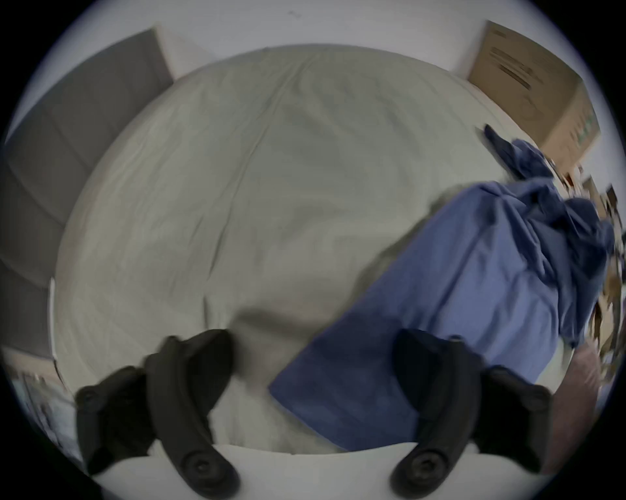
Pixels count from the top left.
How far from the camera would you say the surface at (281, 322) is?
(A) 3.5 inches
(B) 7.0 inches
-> A
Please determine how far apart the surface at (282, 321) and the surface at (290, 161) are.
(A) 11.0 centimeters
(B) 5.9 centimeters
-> A
